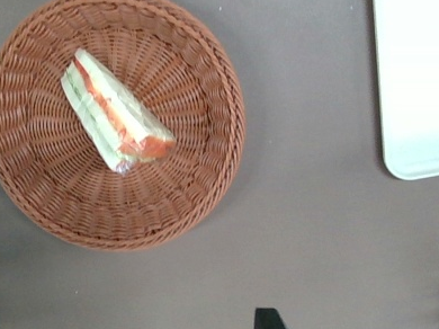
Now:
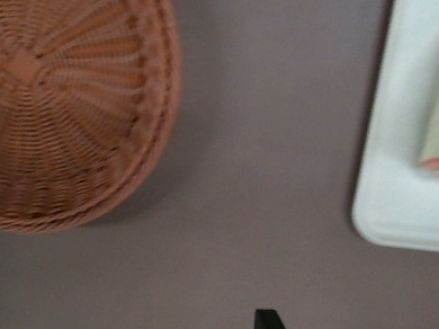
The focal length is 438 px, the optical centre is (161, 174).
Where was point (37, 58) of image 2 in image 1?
hidden
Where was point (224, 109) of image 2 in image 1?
[270, 113]
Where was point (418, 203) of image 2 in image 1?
[429, 142]
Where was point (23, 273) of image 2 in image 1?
[140, 285]
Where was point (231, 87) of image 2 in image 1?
[271, 96]
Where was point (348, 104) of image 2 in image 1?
[360, 85]
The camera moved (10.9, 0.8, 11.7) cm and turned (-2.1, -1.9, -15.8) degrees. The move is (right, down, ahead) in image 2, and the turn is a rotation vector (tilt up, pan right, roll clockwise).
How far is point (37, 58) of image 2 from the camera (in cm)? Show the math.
In image 1: hidden, so can't triangulate
Depth by eye ≈ 40.0 cm
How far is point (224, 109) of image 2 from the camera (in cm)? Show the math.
In image 1: (270, 113)
Lens distortion: small
Corrected for the turn = (270, 113) rotated by (2.1, 1.9, 15.8) degrees = (301, 131)
Parallax in x = 301 - 224 = 77 px
Pixels from centre = 301 - 161 = 140 px
Depth = (focal length · move right - pixels from centre · move ahead) / parallax = (438 · 10.9 - 140 · 11.7) / 77 = (4774.2 - 1638) / 77 = 3136.2 / 77 = 40.7 cm
